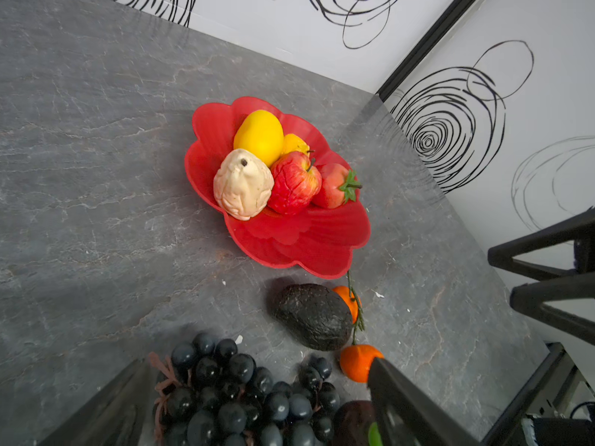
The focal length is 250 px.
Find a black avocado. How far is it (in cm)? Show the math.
Location: (309, 309)
Edge pixels: (294, 336), (336, 293)
Size in the image = √((336 − 294)² + (336 − 293)²) = 60 px
Physical size ≈ 5.6 cm
Distance from the camera = focal length × physical size / size in the image = 250 × 5.6 / 60 = 23.3 cm
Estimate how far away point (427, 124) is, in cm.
72.0
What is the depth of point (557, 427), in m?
0.324
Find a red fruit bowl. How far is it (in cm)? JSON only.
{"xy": [312, 239], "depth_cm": 33.5}
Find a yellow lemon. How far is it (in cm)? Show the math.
Location: (260, 133)
Edge pixels: (241, 125), (282, 146)
Size in the image = √((282 − 241)² + (146 − 125)²) = 46 px
Physical size ≈ 5.8 cm
Distance from the camera = focal length × physical size / size in the image = 250 × 5.8 / 46 = 31.5 cm
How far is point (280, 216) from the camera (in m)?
0.338
